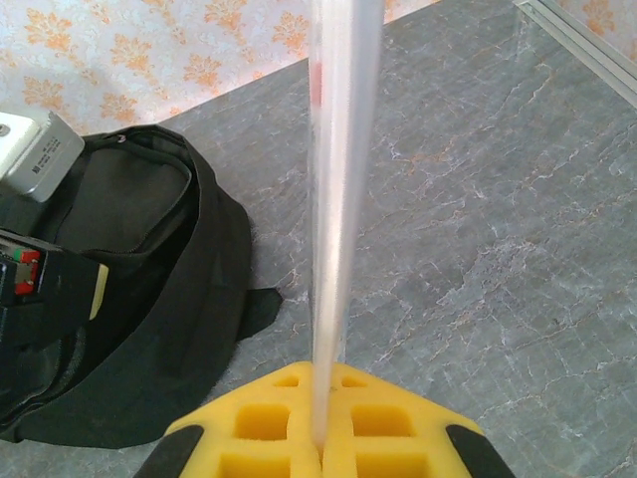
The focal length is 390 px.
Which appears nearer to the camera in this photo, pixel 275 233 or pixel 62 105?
pixel 275 233

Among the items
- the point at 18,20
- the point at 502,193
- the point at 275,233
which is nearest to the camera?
the point at 502,193

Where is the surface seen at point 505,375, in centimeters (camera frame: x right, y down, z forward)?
(13.5, 10.4, 28.6)

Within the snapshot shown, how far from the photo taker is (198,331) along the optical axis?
1.036 ft

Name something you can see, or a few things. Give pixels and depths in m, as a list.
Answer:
- thin translucent pouch [338,199]: 0.057 m

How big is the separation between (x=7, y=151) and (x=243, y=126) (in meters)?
0.375

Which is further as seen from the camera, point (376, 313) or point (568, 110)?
point (568, 110)

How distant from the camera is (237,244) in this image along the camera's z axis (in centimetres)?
36.1

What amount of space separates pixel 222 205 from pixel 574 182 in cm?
32.0

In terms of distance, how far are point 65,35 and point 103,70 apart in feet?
0.184

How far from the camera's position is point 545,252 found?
1.060ft

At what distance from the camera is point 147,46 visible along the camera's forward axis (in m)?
0.525

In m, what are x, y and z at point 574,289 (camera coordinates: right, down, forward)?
(0.197, 0.042, 0.302)

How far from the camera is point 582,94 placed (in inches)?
15.53

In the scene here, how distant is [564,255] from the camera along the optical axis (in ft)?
1.040

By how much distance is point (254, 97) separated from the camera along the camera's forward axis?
1.833 ft

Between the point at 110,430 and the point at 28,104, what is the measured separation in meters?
0.494

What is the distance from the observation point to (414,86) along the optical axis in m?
0.473
